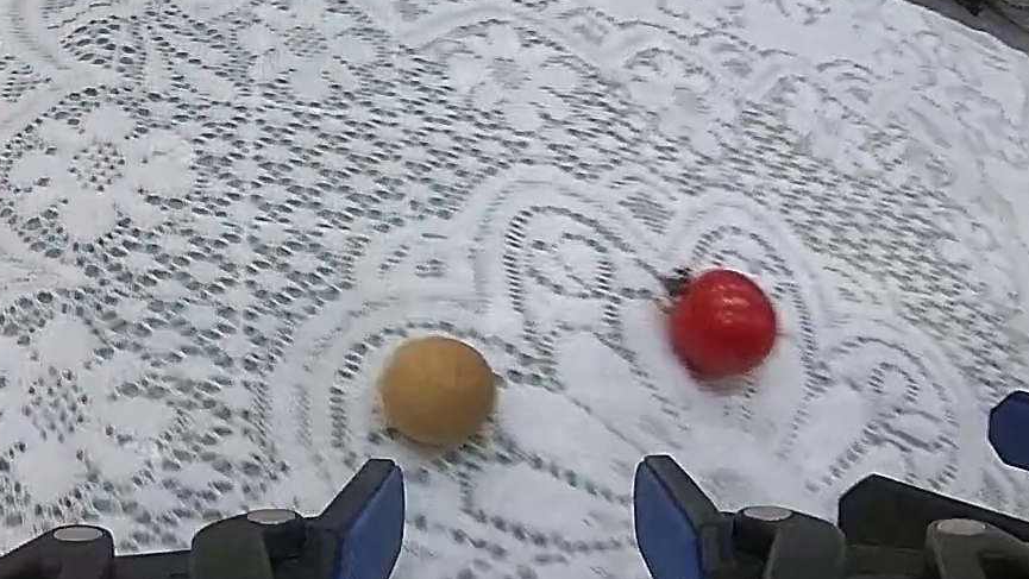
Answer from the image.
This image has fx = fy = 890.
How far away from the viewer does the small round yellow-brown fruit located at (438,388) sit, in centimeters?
20.6 centimeters
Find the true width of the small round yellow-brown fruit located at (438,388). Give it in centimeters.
2.7 centimeters
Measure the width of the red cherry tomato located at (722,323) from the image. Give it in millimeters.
31 millimeters
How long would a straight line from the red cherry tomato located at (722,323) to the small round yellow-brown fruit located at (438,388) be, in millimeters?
87 millimeters
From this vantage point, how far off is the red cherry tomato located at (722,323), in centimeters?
24.6 centimeters
